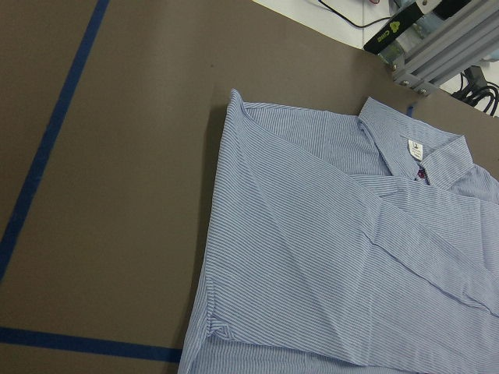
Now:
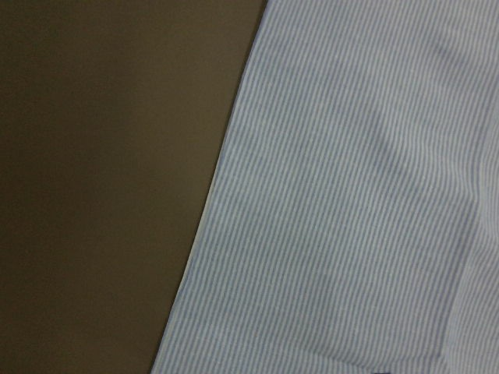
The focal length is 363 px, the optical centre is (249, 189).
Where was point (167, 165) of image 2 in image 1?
out of view
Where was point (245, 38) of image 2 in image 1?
out of view
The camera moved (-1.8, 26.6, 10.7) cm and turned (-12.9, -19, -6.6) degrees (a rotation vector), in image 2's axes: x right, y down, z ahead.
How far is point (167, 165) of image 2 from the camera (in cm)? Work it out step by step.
Same point in image 1: out of view, so can't triangulate
Depth ~ 18.3 cm
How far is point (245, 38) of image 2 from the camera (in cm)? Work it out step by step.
Same point in image 1: out of view, so can't triangulate
Depth ~ 19.2 cm
